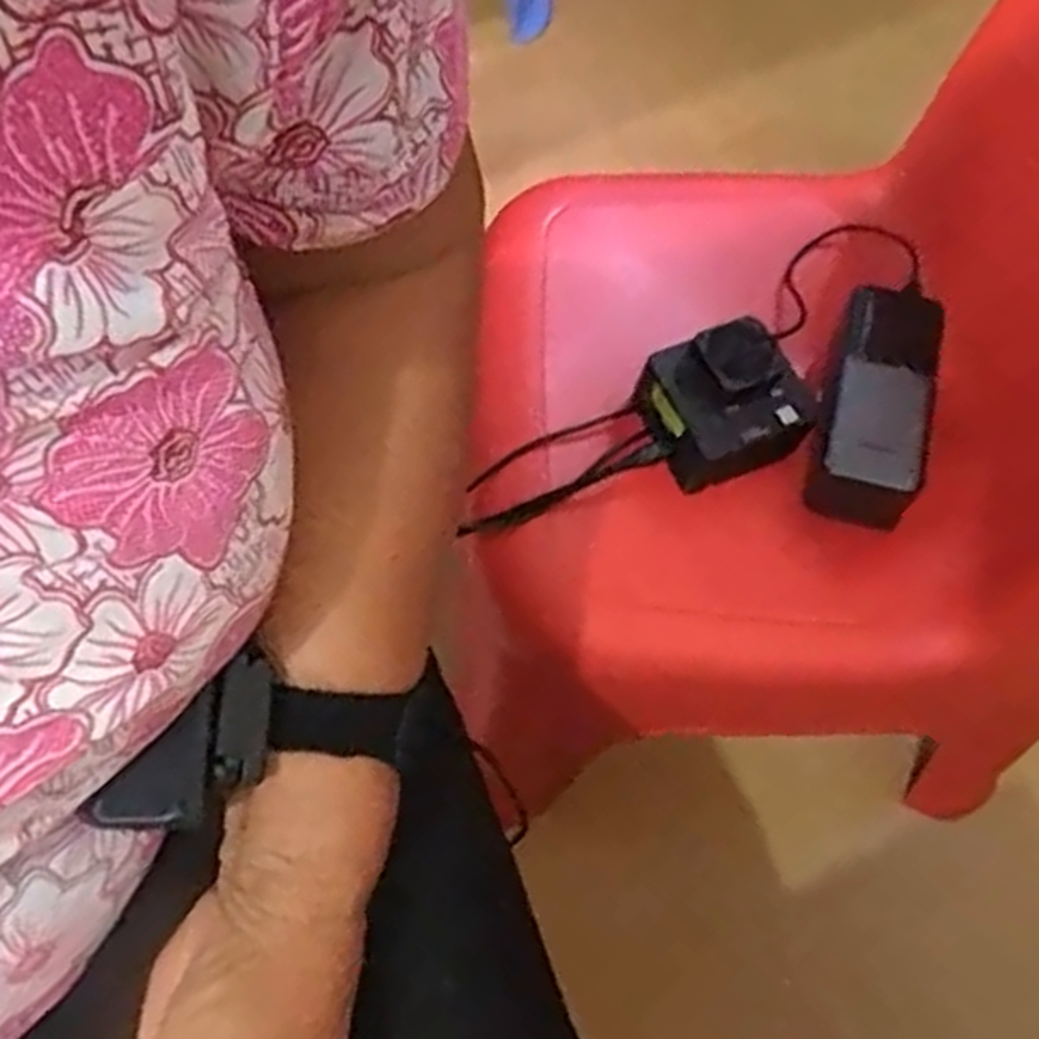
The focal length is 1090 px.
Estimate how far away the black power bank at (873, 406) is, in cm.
62.2
